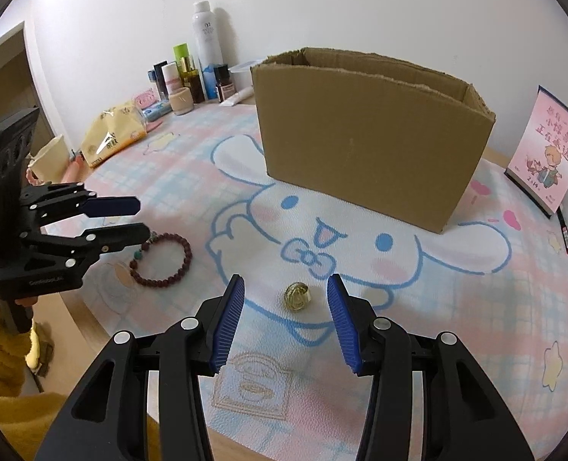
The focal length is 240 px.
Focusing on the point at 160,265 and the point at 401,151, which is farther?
the point at 160,265

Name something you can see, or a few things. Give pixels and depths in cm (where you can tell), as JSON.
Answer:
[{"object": "small gold ring", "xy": [296, 295]}, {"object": "open cardboard box", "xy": [365, 135], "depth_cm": 14.6}, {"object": "pink booklet", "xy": [544, 153]}, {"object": "pen", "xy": [564, 230]}]

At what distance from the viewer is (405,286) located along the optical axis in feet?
0.499

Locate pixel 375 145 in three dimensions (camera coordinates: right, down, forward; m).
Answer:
(0.065, -0.060, 0.149)

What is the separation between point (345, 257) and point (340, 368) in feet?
0.271

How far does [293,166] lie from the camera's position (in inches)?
8.12

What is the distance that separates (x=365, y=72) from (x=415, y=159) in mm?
115

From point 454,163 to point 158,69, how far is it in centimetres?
58.3

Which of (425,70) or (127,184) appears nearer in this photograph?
(425,70)

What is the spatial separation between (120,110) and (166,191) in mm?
239

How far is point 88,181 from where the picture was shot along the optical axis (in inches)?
11.43

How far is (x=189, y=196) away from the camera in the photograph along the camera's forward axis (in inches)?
9.11

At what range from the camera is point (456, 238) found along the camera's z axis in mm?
171

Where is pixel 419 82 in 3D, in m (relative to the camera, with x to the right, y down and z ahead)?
(0.128, -0.138, 0.161)

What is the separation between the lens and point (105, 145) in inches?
12.24

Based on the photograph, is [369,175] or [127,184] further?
[127,184]

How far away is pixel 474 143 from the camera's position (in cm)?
10.4

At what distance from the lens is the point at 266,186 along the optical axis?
0.759 feet
